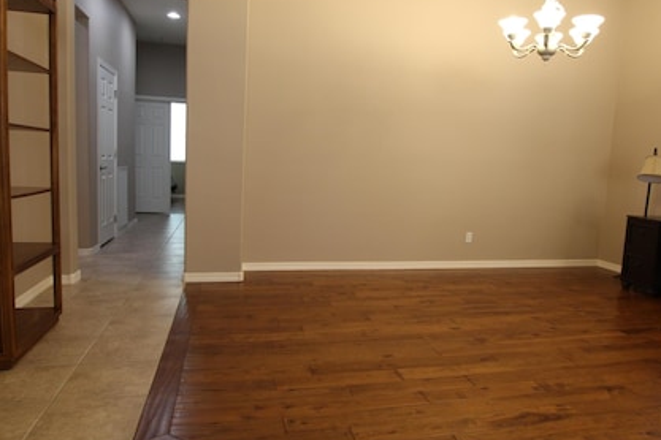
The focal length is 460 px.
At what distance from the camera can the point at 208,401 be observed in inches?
87.8

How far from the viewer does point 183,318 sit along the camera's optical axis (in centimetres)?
327

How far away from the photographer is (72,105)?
3862 millimetres

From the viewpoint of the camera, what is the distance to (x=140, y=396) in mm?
2248

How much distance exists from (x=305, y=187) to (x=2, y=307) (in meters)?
2.68

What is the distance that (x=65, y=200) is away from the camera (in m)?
3.92

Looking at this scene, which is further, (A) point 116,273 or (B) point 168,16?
(B) point 168,16

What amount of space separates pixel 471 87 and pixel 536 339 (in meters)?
2.81

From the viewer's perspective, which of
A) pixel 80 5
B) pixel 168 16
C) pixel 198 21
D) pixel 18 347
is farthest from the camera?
pixel 168 16

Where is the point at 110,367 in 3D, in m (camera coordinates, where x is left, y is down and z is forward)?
(1.17, 0.79, 2.53)

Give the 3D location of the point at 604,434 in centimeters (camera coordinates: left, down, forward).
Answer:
(-123, 96, 201)

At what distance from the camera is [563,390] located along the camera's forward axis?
240 cm

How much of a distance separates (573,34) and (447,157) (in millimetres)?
1893

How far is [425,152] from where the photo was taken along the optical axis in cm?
476

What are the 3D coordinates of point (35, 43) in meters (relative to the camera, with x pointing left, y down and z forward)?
(2.08, -1.26, 3.35)

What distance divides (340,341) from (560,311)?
1.97 metres

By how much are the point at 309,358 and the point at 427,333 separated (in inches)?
35.5

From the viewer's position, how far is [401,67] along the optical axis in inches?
180

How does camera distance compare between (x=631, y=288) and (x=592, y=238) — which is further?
(x=592, y=238)

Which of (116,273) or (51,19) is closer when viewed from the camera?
(51,19)

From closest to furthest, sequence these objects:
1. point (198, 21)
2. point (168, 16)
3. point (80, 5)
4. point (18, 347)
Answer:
point (18, 347) → point (198, 21) → point (80, 5) → point (168, 16)

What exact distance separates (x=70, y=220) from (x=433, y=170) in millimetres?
3414

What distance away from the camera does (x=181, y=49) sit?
30.1 ft
